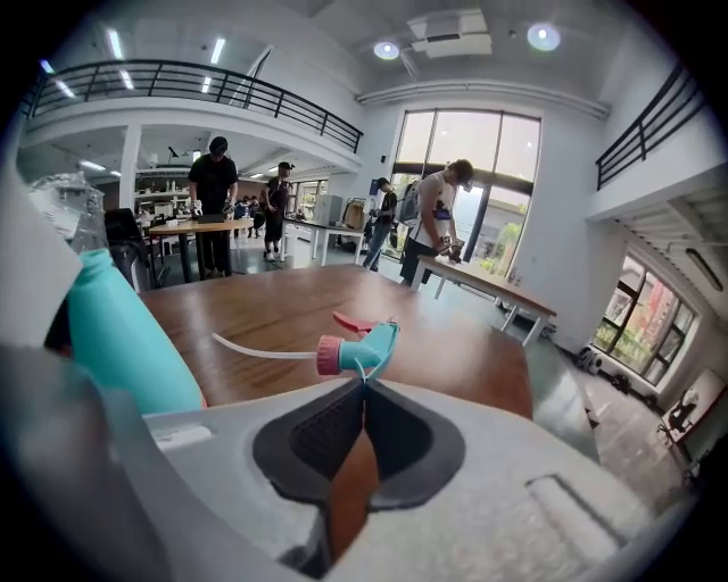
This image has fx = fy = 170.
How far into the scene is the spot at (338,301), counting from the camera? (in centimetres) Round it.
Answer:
35
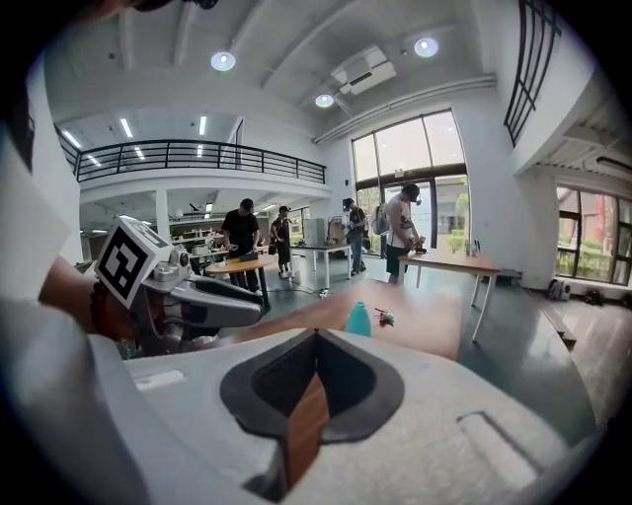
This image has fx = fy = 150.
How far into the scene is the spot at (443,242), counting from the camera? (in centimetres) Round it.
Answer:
309
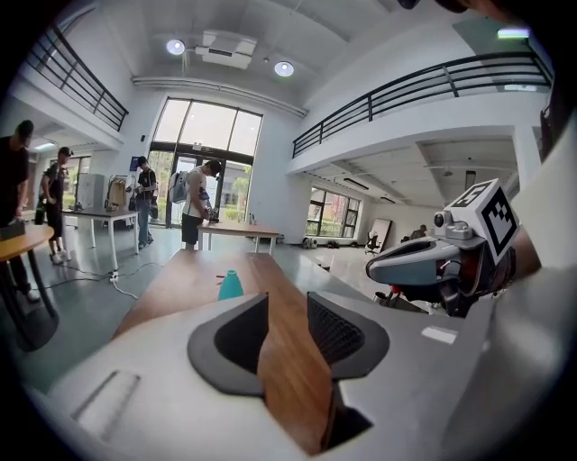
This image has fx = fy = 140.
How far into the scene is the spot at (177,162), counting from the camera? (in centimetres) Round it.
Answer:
308
